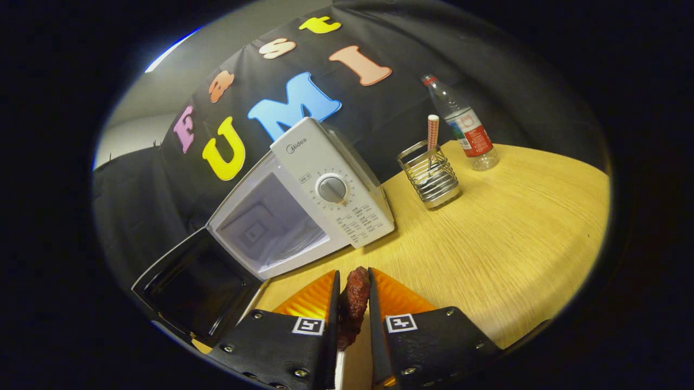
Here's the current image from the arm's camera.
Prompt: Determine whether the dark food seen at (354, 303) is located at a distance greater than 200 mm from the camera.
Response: No.

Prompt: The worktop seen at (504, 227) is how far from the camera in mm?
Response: The worktop seen at (504, 227) has a depth from the camera of 132 mm.

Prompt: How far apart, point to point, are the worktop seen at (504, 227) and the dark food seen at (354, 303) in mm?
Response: A straight line from the worktop seen at (504, 227) to the dark food seen at (354, 303) would be 166 mm long.

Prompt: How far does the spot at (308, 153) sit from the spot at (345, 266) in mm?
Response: Measured in 3D, the distance from the spot at (345, 266) to the spot at (308, 153) is 208 mm.

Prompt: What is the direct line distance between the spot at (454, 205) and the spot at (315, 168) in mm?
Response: The spot at (454, 205) and the spot at (315, 168) sit about 198 mm from each other.

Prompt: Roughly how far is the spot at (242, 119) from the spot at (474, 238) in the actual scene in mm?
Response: From the spot at (242, 119) to the spot at (474, 238) it is 885 mm.

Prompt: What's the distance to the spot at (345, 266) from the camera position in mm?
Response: The spot at (345, 266) sits 276 mm from the camera.

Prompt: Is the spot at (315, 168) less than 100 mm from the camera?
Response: No.

